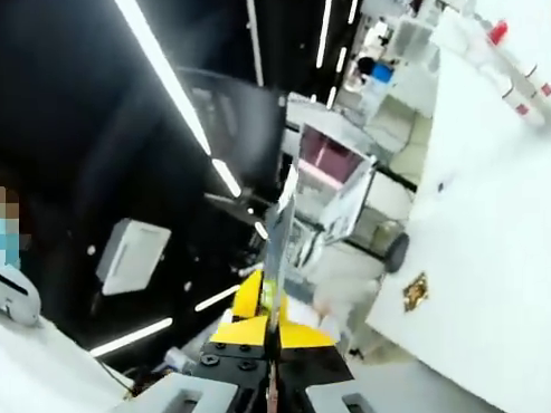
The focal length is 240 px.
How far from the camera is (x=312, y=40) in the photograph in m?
3.97

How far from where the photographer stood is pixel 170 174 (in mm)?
2774

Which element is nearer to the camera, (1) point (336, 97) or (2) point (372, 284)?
(2) point (372, 284)

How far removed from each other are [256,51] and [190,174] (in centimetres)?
203.8

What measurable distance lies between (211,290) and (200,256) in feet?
3.13

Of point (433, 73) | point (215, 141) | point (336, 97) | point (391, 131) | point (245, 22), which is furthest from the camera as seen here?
point (336, 97)

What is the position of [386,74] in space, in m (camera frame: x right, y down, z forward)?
(1.337, -1.593, 2.303)

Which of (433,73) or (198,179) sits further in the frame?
(198,179)

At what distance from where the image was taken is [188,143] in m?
2.82

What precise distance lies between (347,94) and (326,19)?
173.2 centimetres

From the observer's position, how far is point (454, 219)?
1.051 ft

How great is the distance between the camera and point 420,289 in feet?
1.08

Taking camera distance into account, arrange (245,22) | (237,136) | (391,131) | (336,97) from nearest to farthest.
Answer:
(237,136), (245,22), (391,131), (336,97)

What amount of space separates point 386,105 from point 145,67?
3.15 metres

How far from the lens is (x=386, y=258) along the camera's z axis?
0.50 metres

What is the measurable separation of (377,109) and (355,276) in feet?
7.86

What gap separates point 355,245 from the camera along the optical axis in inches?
64.08

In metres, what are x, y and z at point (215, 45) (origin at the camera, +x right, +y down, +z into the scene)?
(-0.711, -1.961, 2.314)

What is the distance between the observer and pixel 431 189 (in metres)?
0.46

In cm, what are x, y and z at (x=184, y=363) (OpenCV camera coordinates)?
(-173.4, 304.3, 361.1)

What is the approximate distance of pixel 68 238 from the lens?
1659 millimetres

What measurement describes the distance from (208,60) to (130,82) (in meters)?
1.08

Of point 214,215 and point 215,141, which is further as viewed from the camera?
point 214,215
